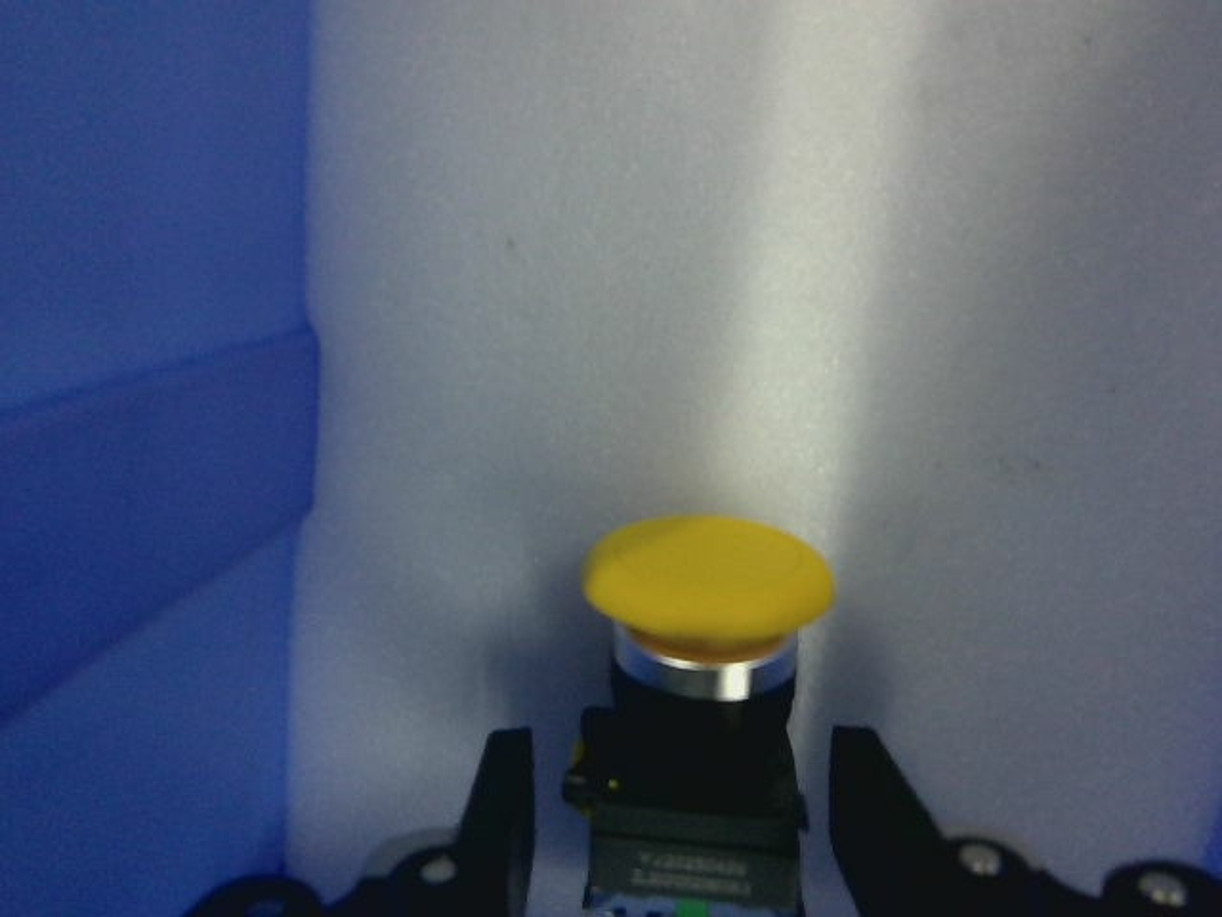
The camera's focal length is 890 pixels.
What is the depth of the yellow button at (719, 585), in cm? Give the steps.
True size ≈ 3.9 cm
Opposite edges: (585, 585), (833, 585)
Size in pixels = 833 - 585 = 248 px
Depth = focal length × true size / size in pixels = 890 × 3.9 / 248 = 14.0 cm
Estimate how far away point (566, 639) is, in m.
0.164
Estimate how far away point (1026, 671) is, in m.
0.159
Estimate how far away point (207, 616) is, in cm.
13.4
